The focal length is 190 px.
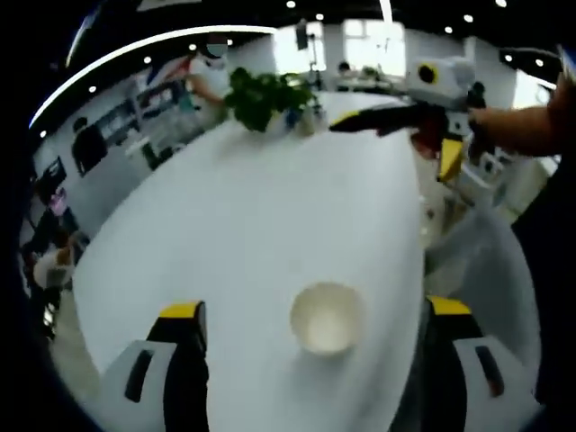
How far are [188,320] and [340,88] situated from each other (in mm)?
3804

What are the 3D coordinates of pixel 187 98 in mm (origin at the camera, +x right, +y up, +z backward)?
(-2847, 2924, -3209)

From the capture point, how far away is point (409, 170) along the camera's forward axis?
50.2 centimetres

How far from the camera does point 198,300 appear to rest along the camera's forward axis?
29.0 centimetres

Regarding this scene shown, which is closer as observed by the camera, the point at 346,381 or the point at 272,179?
the point at 346,381

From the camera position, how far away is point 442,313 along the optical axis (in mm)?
74

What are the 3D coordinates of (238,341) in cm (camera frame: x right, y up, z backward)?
(-10.4, -18.4, -23.8)

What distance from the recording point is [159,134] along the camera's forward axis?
1.91 metres

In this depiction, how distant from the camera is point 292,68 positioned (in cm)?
405.9

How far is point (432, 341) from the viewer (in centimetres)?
6.1

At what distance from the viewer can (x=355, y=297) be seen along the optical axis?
6.74 inches

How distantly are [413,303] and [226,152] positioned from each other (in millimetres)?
818

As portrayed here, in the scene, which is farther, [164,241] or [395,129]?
[164,241]

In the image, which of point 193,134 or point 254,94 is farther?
point 193,134

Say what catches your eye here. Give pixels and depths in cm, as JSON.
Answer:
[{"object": "table", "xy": [252, 217], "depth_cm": 42.6}, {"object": "cup", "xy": [328, 316], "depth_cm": 16.2}, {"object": "plant", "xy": [266, 96], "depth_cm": 56.5}]

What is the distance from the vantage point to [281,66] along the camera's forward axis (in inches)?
160.00

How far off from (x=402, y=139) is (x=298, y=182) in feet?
1.64

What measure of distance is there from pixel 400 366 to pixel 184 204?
64.7cm
